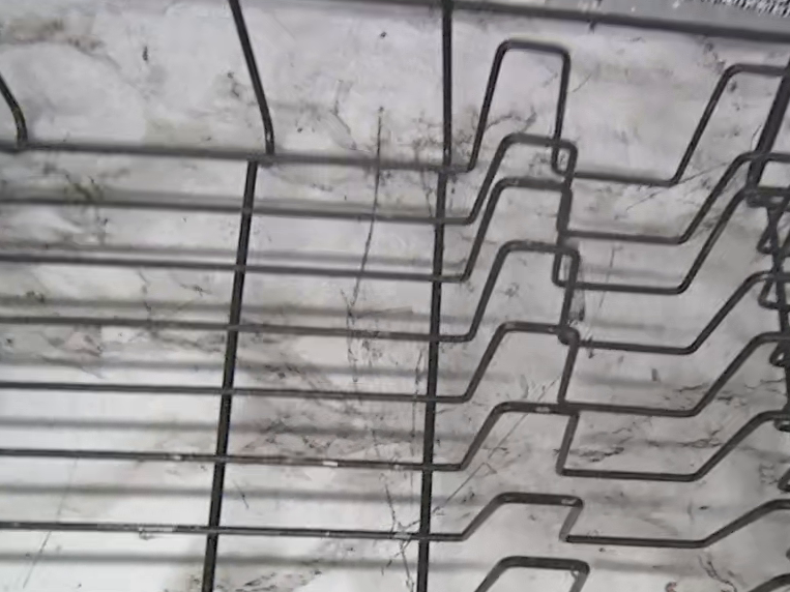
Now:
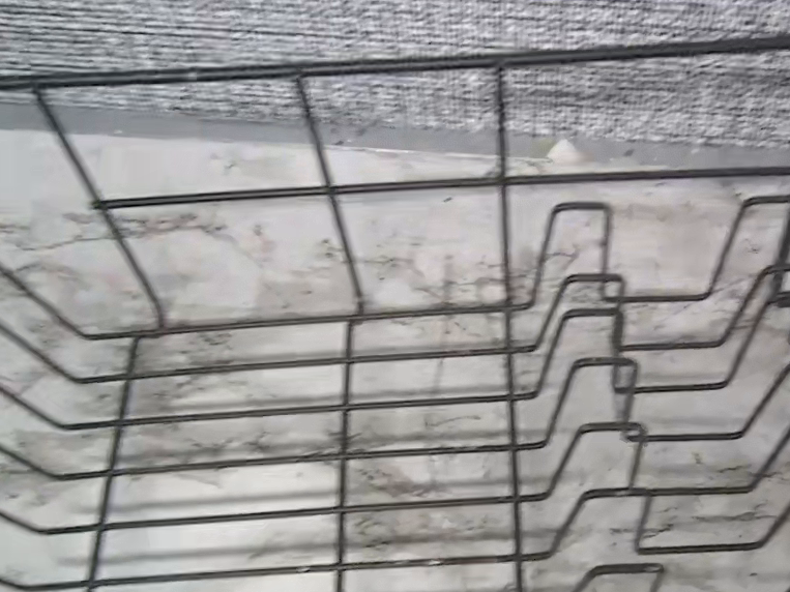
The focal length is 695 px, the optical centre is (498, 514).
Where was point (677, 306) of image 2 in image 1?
[642, 193]
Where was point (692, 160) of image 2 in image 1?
[672, 12]
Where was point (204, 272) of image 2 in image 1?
[75, 81]
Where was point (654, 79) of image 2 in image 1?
out of view
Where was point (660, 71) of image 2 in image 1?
out of view
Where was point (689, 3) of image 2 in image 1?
out of view
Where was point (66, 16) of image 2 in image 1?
out of view
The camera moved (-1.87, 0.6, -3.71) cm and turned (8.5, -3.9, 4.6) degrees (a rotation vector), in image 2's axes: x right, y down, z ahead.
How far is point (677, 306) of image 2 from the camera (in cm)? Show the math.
Same point in image 1: (642, 193)
Lens distortion: small, but non-square pixels can throw off triangulation
Depth by eye ≈ 37.8 cm
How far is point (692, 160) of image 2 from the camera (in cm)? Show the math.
Same point in image 1: (672, 12)
Lens distortion: small, but non-square pixels can throw off triangulation
Depth by eye ≈ 43.7 cm
